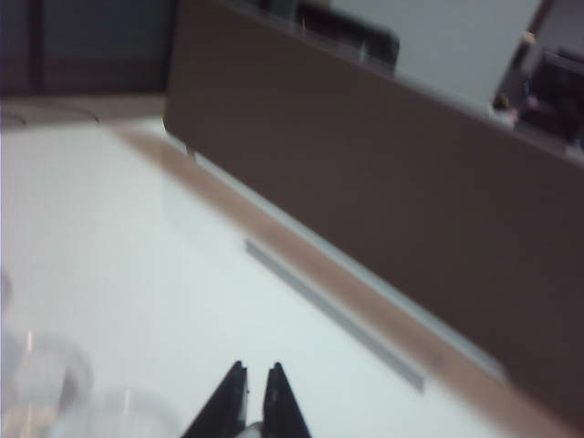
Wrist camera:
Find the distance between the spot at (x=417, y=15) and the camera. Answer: 255.0 cm
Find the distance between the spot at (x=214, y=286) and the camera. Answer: 64.2 cm
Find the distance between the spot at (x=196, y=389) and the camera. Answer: 48.9 cm
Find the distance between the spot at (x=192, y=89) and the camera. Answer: 92.2 cm
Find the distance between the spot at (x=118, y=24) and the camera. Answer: 294.2 cm
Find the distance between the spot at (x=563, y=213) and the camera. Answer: 55.6 cm
